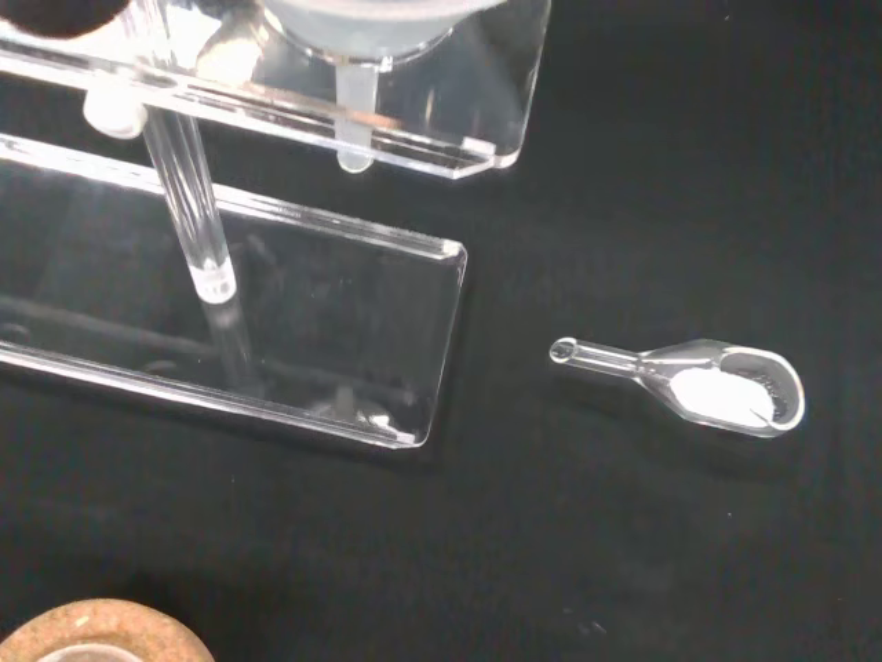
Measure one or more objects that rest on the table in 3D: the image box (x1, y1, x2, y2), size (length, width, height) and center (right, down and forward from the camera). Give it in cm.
clear glass scoop: [550, 338, 806, 439], [10.4, 3.1, 2.1], [10.0, 2.1, 35.2] cm

